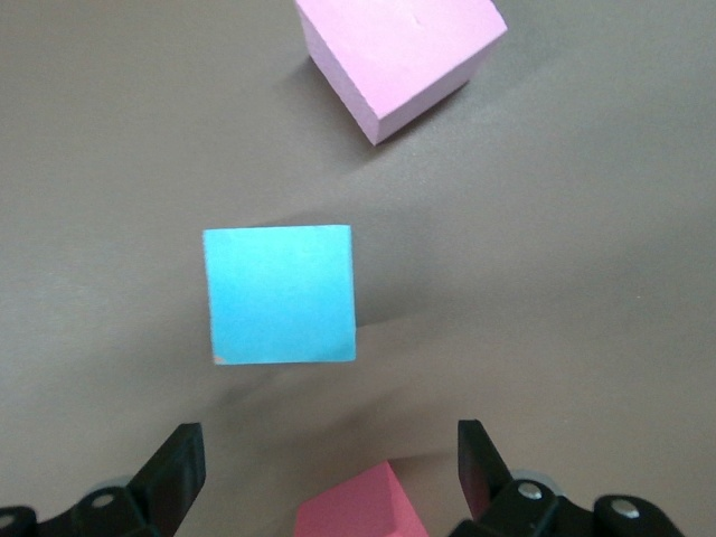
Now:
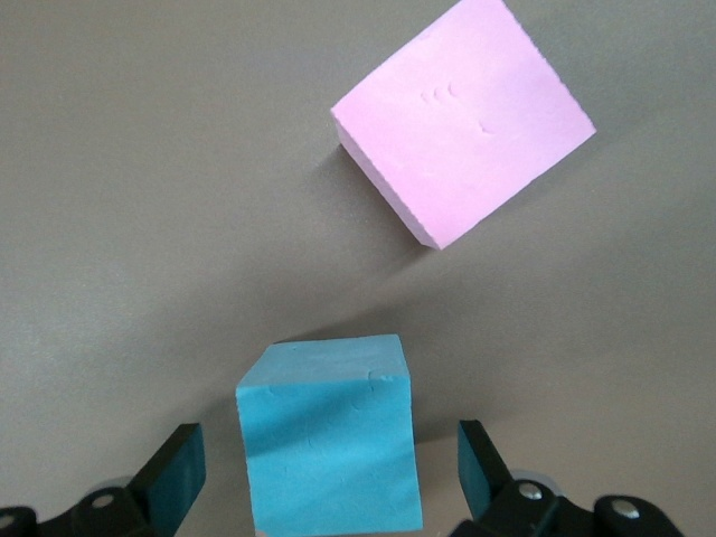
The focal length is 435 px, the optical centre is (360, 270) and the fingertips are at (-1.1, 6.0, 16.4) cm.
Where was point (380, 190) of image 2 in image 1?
[336, 87]
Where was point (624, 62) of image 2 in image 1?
out of view
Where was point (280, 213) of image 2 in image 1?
[252, 114]
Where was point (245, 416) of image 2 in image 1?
[210, 254]
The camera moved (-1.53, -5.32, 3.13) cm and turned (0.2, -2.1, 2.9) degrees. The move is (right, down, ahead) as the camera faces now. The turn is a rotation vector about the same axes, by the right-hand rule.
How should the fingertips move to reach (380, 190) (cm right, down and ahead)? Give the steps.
Match in image 1: (336, 87)
Lens distortion: small
Without the rotation = (336, 87) rotated by (-0.2, 2.1, -2.9) degrees = (343, 90)
Disparity in y = 90 - 190 = -100 px
Pixels from centre = 90 - 270 = -180 px
Depth = (focal length × move down - pixels from centre × move ahead) / disparity = (435 × (-5.32) - (-180) × 3.13) / (-100) = (-2314.2 - (-563.4)) / (-100) = -1750.8 / (-100) = 17.5 cm
Right of the camera = (x - centre x) × depth / focal length = (380 - 360) × 17.5 / 435 = 0.8 cm
Down from the camera = (y - centre y) × depth / focal length = (190 - 270) × 17.5 / 435 = -3.2 cm
Offset = (right, down, depth) - fingertips = (0.8, -3.2, 17.5) - (-1.1, 6.0, 16.4) = (1.9, -9.2, 1.1) cm
Would the fingertips close on that exact spot? no
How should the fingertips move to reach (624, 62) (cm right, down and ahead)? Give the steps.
Match in image 1: out of view, so can't triangulate
Depth by eye ≈ 18.7 cm
Right of the camera ≈ 11.5 cm
Down from the camera ≈ -9.1 cm
Offset = (right, down, depth) - fingertips = (11.5, -9.1, 18.7) - (-1.1, 6.0, 16.4) = (12.6, -15.1, 2.3) cm
Would the fingertips close on that exact spot? no
